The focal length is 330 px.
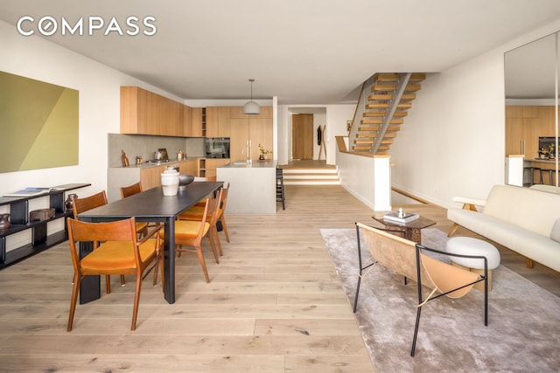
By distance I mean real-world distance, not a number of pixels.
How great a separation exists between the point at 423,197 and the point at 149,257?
21.1 feet

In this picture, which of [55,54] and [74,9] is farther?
[55,54]

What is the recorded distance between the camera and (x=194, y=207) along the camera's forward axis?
4.08m

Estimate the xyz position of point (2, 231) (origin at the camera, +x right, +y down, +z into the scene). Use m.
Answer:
(-2.88, 0.47, 3.38)

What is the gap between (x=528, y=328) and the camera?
217cm

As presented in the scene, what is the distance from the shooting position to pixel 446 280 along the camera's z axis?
2.07m

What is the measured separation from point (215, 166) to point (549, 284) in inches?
311

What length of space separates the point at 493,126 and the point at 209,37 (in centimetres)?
434

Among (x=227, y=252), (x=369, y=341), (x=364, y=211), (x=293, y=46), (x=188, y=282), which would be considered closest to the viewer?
(x=369, y=341)

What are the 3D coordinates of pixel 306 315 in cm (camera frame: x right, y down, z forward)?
(19, 94, 237)

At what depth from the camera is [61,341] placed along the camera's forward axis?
2.05m

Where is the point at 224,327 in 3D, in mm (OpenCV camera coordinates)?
(-380, 963, 2230)

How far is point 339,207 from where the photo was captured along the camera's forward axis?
21.4 feet

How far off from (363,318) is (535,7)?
3.66 meters

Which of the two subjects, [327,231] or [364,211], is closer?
[327,231]

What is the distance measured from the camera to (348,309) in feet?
8.04

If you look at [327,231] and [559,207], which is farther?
[327,231]

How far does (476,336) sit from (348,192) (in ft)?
21.1

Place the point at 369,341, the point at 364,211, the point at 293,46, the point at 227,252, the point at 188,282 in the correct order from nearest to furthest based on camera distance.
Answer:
the point at 369,341 → the point at 188,282 → the point at 227,252 → the point at 293,46 → the point at 364,211

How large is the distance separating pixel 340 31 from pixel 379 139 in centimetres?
445

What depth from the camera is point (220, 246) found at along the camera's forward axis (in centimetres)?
367

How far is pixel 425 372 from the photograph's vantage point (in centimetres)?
174

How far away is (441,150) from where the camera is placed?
6496 millimetres
